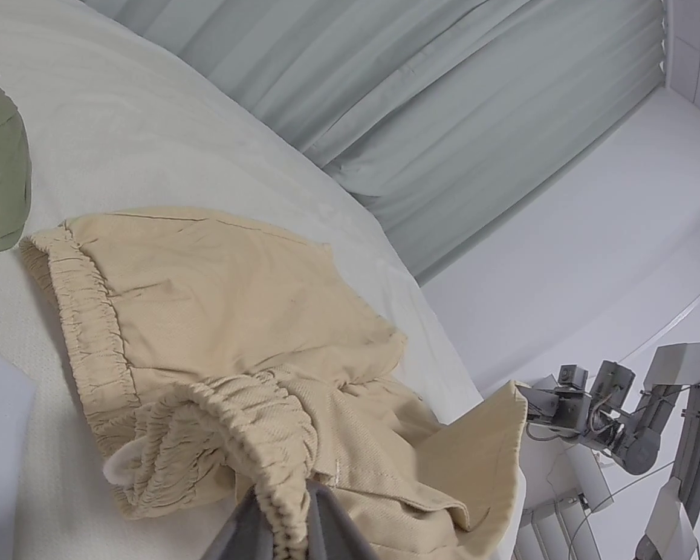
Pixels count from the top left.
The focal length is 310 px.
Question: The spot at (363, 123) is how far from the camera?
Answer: Around 128.7 centimetres

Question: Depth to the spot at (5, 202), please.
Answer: Around 11.2 centimetres

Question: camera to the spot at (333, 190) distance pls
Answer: Around 123.5 centimetres

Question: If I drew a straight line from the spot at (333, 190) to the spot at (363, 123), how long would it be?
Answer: Around 33.7 centimetres

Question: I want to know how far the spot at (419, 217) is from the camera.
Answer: Around 192.6 centimetres

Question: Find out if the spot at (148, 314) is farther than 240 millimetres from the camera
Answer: No

